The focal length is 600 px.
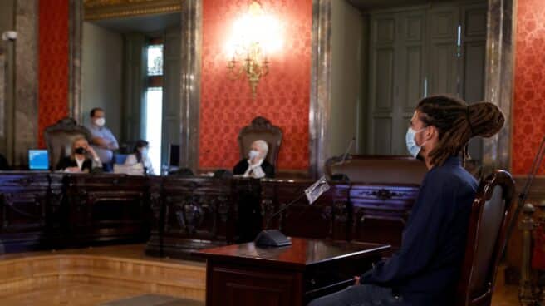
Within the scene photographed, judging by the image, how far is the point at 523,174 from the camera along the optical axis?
20.6ft

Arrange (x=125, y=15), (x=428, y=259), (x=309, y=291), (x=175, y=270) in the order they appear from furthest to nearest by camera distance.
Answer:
(x=125, y=15) → (x=175, y=270) → (x=309, y=291) → (x=428, y=259)

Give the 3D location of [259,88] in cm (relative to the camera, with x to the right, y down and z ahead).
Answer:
(-17, -84, 790)

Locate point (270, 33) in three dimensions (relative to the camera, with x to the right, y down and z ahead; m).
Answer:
(-0.03, -1.54, 7.80)

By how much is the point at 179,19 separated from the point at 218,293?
7414 millimetres

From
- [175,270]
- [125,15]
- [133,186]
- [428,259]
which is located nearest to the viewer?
[428,259]

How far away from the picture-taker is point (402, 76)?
807 cm

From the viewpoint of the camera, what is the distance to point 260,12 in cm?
788

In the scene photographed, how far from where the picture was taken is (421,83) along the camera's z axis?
26.0 feet

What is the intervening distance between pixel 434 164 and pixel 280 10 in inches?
237

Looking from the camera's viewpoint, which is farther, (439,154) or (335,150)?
(335,150)

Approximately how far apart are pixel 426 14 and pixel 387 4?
1.71ft

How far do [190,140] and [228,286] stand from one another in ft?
19.3

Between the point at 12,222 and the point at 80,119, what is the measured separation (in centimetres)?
337

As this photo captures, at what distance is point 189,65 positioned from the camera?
8.27 m

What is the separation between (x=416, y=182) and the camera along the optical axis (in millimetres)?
6098

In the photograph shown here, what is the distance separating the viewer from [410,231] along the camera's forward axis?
6.48 ft

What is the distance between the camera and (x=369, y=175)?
630 cm

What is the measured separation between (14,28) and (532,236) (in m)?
8.06

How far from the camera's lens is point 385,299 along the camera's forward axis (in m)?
2.05

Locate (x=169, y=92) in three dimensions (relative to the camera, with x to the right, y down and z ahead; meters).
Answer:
(-1.72, -1.00, 10.06)

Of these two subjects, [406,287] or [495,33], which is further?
[495,33]

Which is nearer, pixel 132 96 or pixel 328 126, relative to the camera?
pixel 328 126
